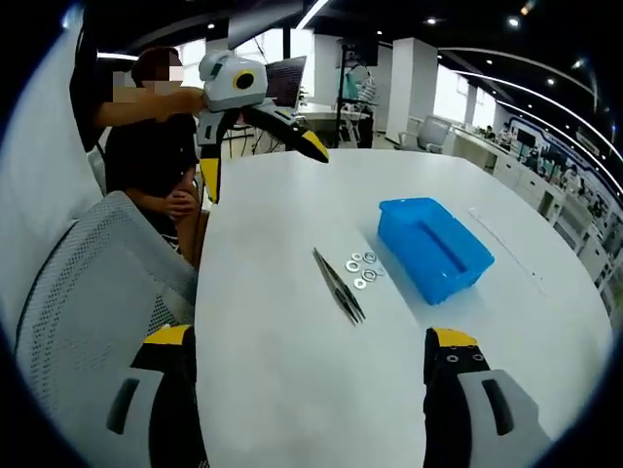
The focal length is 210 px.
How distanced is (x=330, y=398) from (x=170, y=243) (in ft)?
2.661

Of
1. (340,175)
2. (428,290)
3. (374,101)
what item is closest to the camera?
(428,290)

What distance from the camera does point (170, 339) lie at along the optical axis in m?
0.074

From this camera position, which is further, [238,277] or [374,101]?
[374,101]

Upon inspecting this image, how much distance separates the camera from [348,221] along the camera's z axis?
0.343m

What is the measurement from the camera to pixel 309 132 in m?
0.241

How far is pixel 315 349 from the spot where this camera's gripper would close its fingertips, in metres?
0.072

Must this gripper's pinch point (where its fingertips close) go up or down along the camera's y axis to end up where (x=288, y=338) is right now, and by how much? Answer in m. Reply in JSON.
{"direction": "down", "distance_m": 0.039}

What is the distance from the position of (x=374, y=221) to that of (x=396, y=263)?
10.0cm

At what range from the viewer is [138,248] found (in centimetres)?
17.6

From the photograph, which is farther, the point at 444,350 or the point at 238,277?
the point at 238,277

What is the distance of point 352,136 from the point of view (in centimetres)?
210.8

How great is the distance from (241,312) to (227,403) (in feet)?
0.338

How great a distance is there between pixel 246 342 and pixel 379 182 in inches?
17.47

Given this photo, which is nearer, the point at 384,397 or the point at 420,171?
the point at 384,397

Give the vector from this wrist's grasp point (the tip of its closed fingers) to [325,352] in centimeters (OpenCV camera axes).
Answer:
(0.8, 4.9, 5.2)

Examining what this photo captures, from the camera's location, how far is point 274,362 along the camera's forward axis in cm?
16.8

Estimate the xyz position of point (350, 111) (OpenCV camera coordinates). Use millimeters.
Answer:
(413, -1367, 1902)

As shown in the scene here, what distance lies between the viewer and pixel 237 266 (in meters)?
0.259

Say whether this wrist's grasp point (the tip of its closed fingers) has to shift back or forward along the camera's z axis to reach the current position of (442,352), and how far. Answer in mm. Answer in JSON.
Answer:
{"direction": "back", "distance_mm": 57}

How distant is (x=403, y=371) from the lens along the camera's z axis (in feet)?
0.512

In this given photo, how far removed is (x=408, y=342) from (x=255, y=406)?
164mm

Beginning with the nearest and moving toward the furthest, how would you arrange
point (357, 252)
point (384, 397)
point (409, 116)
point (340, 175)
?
1. point (384, 397)
2. point (357, 252)
3. point (340, 175)
4. point (409, 116)

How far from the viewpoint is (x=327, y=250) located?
290mm

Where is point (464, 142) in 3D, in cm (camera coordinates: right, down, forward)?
(225.4, -141.0, 218.9)

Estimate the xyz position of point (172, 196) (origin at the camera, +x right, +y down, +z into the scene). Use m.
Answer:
(-0.504, -0.149, 0.607)

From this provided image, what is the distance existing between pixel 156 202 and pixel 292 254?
0.648 m
